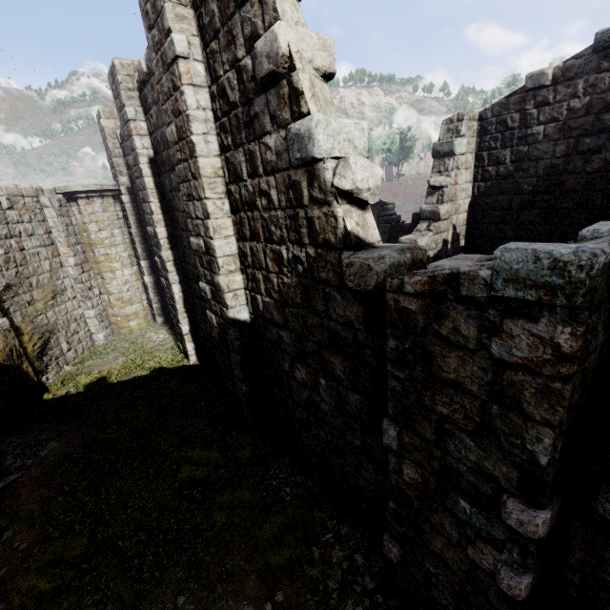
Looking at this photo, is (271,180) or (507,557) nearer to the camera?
(507,557)

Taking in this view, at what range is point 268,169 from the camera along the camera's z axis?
4168mm

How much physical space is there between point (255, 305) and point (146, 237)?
930 cm

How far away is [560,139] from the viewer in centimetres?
866

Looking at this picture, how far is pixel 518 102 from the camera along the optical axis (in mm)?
9188

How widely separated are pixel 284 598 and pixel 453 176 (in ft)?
36.7

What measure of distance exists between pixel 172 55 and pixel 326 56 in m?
2.63

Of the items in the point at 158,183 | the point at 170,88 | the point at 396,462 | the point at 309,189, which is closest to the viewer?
the point at 396,462

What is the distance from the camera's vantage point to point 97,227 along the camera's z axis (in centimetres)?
1211

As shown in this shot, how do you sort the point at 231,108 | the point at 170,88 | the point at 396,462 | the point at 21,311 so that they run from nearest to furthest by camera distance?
the point at 396,462, the point at 231,108, the point at 170,88, the point at 21,311

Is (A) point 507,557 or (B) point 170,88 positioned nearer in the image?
(A) point 507,557

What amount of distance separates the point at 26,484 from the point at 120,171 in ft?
34.9

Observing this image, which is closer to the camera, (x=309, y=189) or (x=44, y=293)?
(x=309, y=189)

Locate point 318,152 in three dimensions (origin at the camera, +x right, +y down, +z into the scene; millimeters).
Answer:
(149, -1649, 3287)

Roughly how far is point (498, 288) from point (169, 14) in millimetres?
5709

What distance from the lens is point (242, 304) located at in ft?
19.6

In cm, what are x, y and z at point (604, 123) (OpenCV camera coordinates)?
(779, -472, 792)

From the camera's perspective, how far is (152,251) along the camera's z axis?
12.2m

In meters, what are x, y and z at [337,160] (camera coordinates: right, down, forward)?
(0.37, -1.63, 3.43)

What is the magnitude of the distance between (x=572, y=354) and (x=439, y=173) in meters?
10.0

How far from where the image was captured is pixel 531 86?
8797mm

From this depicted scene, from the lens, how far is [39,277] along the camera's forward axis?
33.9 feet

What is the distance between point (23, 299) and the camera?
9578mm
